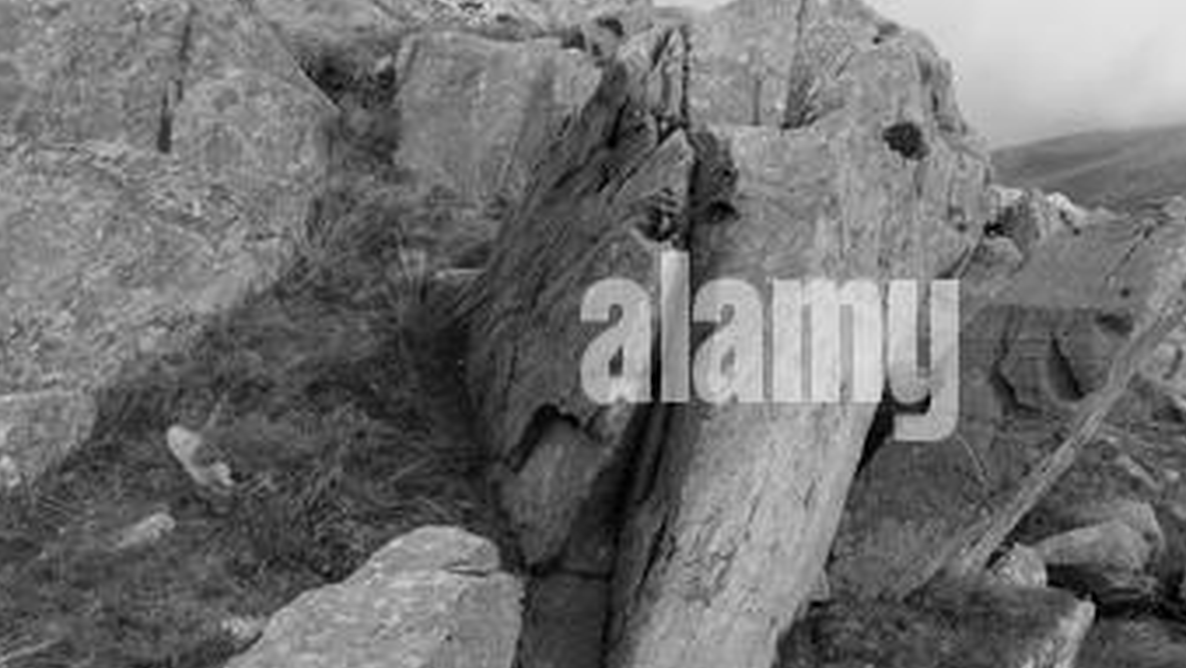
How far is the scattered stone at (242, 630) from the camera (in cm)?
941.4
